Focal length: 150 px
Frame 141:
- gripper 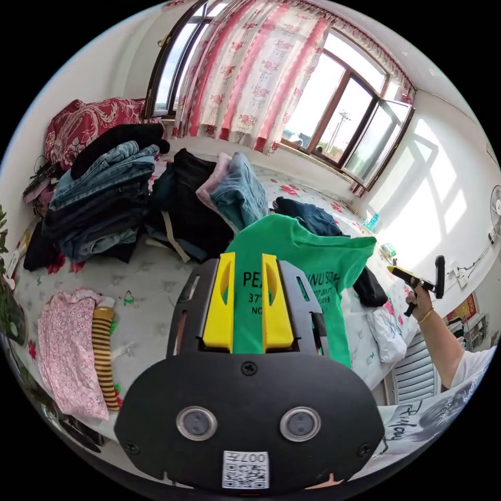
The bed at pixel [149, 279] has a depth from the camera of 43.6 cm.
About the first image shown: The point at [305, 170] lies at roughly 166.9 cm from the camera.
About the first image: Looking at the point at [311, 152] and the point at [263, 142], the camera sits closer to the point at [263, 142].
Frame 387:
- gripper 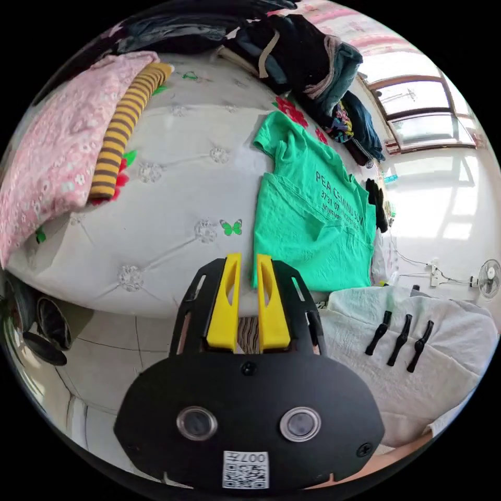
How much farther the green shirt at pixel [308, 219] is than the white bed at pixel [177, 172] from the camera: 14.2 cm.
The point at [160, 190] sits 17.5 cm from the camera.
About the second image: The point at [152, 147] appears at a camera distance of 16.2 cm.
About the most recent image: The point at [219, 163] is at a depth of 22.5 cm.
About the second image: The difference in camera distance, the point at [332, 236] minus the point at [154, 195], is 22.0 cm.
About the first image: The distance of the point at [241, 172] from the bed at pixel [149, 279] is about 46.4 cm.
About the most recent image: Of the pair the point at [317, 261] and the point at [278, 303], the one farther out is the point at [317, 261].
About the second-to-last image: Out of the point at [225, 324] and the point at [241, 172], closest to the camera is the point at [225, 324].
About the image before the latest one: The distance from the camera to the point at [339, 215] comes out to 156.3 cm.
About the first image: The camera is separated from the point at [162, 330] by 35.4 cm.
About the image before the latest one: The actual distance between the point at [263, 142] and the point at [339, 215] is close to 121.7 cm.
